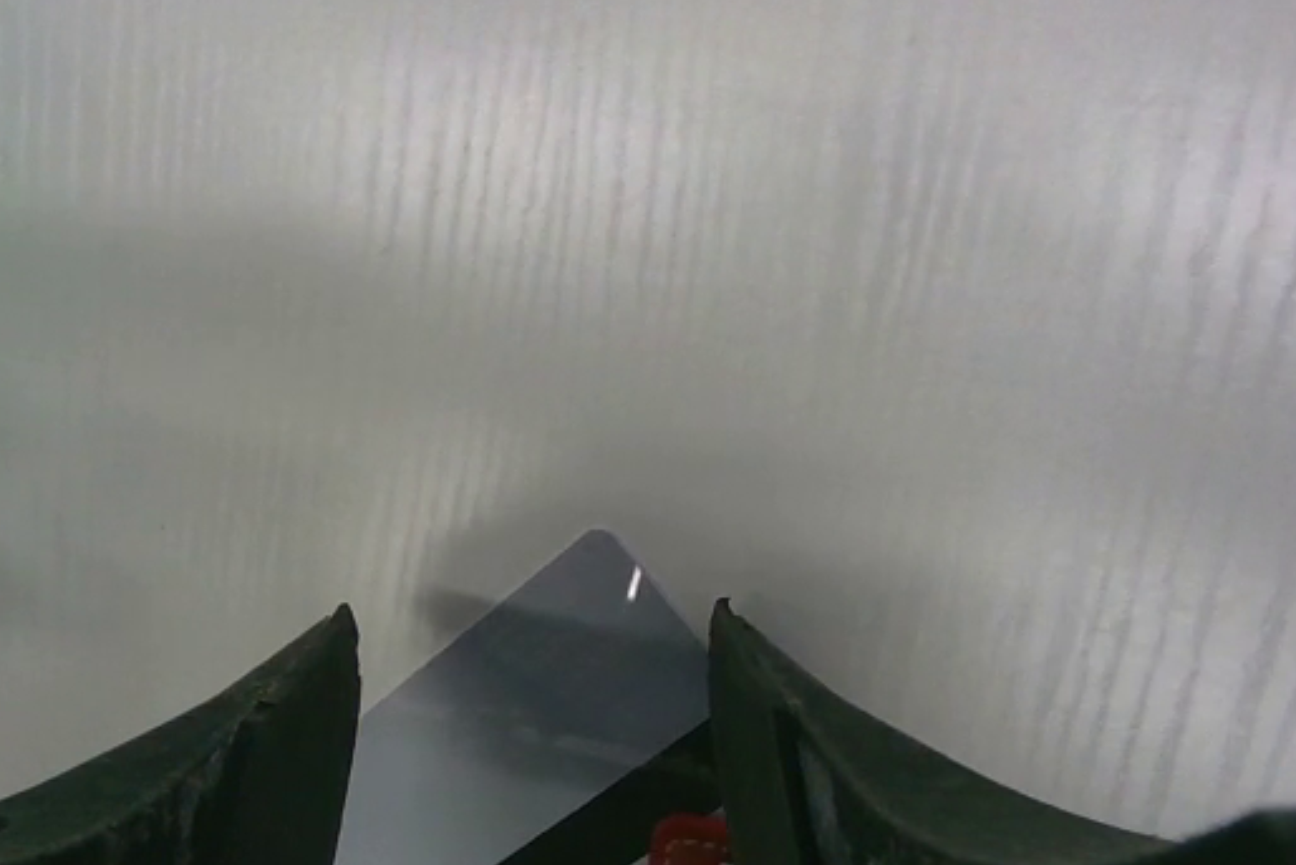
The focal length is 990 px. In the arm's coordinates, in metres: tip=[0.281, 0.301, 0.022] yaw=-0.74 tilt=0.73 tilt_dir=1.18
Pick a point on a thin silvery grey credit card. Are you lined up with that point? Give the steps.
Thin silvery grey credit card: pixel (518, 772)
Where the gripper would land if lowered straight down: (551, 626)
Gap right in the image ≈ -0.007 m
Gap up in the image ≈ -0.027 m
Image right, in the arm's axes = (cos(yaw), sin(yaw)) = (cos(-0.74), sin(-0.74)) = (0.738, -0.674)
Image up, in the arm's axes = (-sin(yaw), cos(yaw)) = (0.674, 0.738)
Move = gap right * image right + gap up * image up = -0.007 * (0.738, -0.674) + (-0.027) * (0.674, 0.738) = (-0.023, -0.015) m
Target = tip + move = (0.281, 0.301) + (-0.023, -0.015) = (0.258, 0.286) m
Length of the move = sqrt((-0.023)^2 + (-0.015)^2) = 0.027 m
Lined up (within 0.02 m)? 0.027 >= 0.02, so no
